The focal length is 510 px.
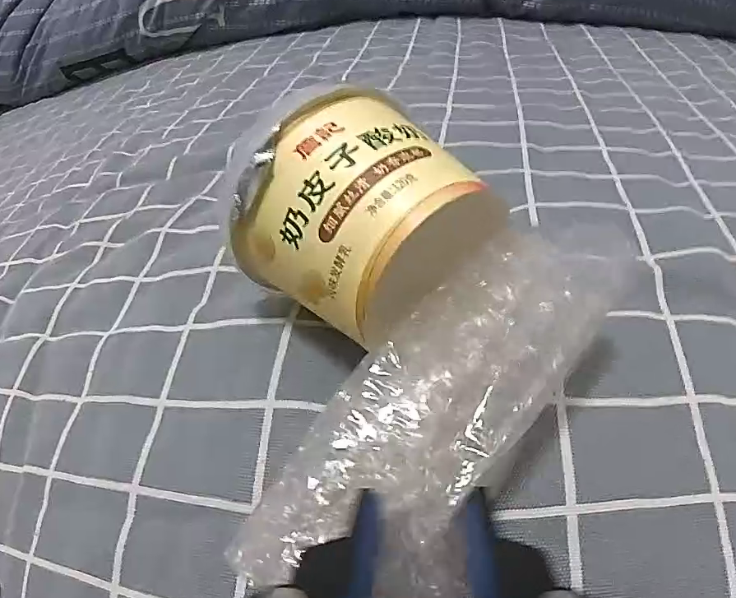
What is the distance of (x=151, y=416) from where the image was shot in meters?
0.183

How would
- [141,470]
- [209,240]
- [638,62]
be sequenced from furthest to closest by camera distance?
[638,62]
[209,240]
[141,470]

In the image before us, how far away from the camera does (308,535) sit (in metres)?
0.112

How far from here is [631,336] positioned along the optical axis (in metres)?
0.169

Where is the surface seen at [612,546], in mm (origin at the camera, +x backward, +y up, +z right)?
(-118, -68, 68)

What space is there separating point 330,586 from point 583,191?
0.748ft

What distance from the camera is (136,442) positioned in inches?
6.93

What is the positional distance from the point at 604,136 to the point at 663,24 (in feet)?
1.281

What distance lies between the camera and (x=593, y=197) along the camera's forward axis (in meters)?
0.237

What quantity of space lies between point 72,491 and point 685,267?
27.2 cm

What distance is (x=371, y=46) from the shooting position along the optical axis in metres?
0.506

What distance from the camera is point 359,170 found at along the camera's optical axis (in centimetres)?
14.4

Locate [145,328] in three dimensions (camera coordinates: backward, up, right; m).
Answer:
(-0.221, -0.010, -0.104)

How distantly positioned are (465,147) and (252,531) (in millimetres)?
247

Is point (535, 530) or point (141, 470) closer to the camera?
point (535, 530)

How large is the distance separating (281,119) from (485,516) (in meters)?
0.131

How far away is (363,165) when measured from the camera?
0.475 ft

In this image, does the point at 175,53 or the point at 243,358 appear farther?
the point at 175,53

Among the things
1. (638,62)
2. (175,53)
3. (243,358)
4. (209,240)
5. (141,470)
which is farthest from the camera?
(175,53)

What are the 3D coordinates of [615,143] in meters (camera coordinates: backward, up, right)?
(-0.284, 0.104, 0.151)

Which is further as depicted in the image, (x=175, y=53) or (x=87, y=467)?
(x=175, y=53)

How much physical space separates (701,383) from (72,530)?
239mm

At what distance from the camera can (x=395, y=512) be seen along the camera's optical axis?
110mm
